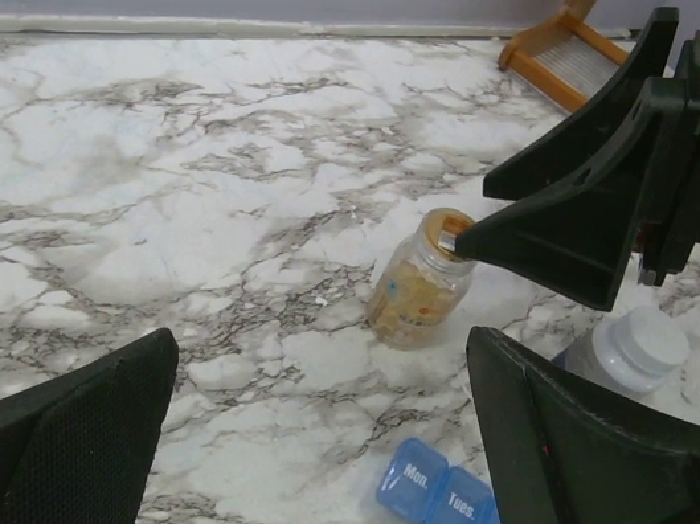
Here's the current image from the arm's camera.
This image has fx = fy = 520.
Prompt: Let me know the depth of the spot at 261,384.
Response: Depth: 308 millimetres.

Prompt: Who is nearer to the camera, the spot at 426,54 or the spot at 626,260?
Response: Should be the spot at 626,260.

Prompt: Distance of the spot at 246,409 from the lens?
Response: I'd say 297 millimetres.

